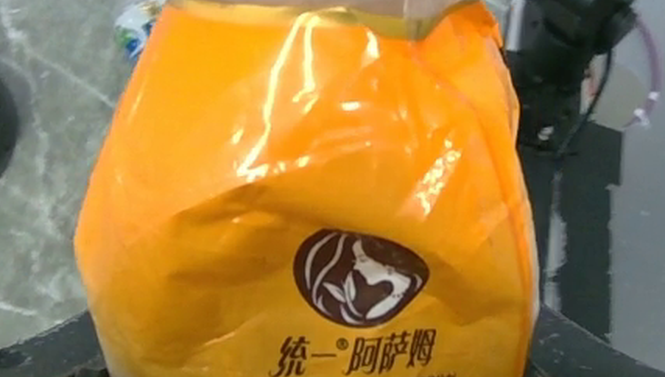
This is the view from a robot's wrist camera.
Question: Okay, how far behind the point at (x=147, y=340) does the point at (x=0, y=98) sit in centimetres? Number only.
Answer: 48.3

Question: The point at (x=578, y=53) to the point at (x=147, y=340), how far in centimetres? Number only.
Answer: 58.5

Question: Which has the larger distance to the camera, the point at (x=106, y=49) or the point at (x=299, y=345)?
Answer: point at (x=106, y=49)

Question: i need the depth for the point at (x=55, y=303)
Give it in centimetres. Number only.
Answer: 48.4

Question: The point at (x=597, y=229) — depth in centimetres? Number only.
Answer: 56.5

Question: At what distance from the camera does the point at (x=578, y=53) appear in centimetres? Number only.
Answer: 58.3

Question: How distant is the point at (x=299, y=345) from the point at (x=0, y=98) in centimetres? Number only.
Answer: 55.4

Question: Q: distance between the point at (x=106, y=49) and the point at (x=55, y=303) in centimetres? Number only.
Answer: 24.4

